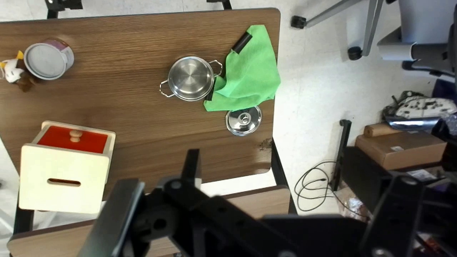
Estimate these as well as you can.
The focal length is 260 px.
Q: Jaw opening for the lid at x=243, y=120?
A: 94 mm
